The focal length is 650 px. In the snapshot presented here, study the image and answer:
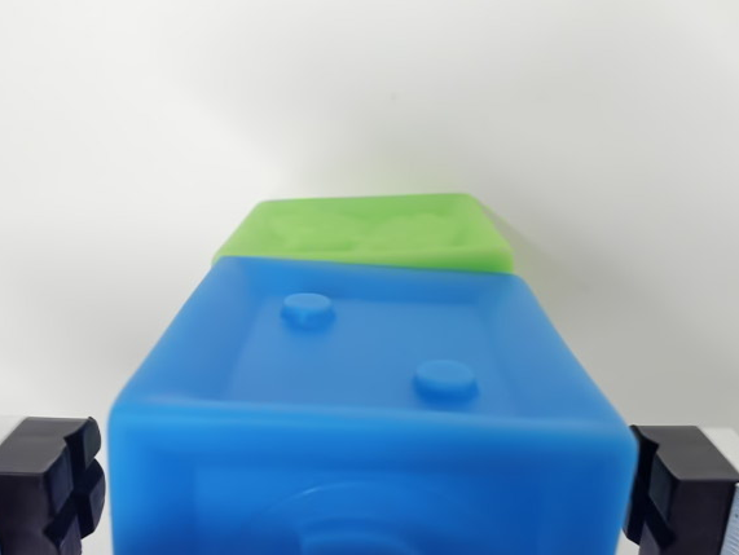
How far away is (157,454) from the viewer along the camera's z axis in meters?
0.068

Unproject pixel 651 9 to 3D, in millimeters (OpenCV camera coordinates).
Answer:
(66, -62, 152)

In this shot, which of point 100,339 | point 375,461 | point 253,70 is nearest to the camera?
point 375,461

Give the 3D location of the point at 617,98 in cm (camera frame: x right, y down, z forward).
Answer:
(6.0, -4.3, 15.8)

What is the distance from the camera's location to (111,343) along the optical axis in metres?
0.178

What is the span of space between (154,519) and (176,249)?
0.108 meters

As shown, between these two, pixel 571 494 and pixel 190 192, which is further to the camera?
pixel 190 192

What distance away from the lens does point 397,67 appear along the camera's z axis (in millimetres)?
157

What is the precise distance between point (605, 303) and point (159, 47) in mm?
129

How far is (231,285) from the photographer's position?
9.7cm

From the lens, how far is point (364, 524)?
70mm

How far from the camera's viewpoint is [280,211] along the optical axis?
0.502 feet

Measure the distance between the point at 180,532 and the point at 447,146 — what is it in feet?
0.378

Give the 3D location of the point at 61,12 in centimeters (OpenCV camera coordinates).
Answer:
(-7.2, -6.2, 15.4)

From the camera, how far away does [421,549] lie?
7.2 cm

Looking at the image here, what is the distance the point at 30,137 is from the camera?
16.2 cm

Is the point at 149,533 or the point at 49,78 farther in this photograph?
the point at 49,78

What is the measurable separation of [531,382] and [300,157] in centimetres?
10.2

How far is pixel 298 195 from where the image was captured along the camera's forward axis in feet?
0.545

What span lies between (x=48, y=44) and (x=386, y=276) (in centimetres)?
10.7

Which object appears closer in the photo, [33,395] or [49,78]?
[49,78]

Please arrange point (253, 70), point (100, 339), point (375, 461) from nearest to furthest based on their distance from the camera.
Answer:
point (375, 461)
point (253, 70)
point (100, 339)

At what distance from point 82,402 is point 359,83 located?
11.5 cm
